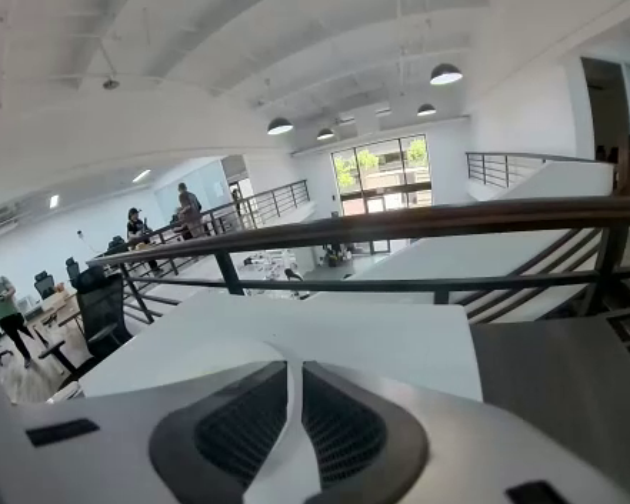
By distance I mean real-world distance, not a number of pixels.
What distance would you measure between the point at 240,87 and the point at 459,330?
5615 millimetres

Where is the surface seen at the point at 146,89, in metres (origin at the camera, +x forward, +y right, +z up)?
(2.700, -2.944, 3.007)

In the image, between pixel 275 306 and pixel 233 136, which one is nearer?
pixel 275 306

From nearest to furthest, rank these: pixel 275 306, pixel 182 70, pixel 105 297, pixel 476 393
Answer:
pixel 476 393 → pixel 275 306 → pixel 105 297 → pixel 182 70

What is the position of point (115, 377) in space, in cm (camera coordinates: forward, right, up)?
(19.6, -26.8, -17.2)

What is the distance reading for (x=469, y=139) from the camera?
5527 millimetres

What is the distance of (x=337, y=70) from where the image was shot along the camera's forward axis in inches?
158.69

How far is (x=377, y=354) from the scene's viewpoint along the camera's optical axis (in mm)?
193

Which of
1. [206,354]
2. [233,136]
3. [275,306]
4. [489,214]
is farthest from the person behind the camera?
[233,136]

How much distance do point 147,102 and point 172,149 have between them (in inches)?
40.65

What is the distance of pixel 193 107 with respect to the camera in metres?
3.68

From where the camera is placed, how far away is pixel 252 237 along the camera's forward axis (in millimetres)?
801

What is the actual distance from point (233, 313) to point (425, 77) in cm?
661.1

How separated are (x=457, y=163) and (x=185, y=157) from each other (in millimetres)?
7493

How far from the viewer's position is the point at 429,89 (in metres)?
4.89

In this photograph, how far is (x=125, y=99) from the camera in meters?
2.43

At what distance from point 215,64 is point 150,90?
127.6cm

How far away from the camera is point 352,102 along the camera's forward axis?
5.57 m

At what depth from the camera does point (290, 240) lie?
73.6cm

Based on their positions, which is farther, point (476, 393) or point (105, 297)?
point (105, 297)

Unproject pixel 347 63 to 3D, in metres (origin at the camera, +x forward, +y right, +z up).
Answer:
(3.789, 0.779, 3.982)

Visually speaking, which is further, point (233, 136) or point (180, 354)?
point (233, 136)

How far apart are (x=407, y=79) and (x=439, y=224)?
6061 millimetres
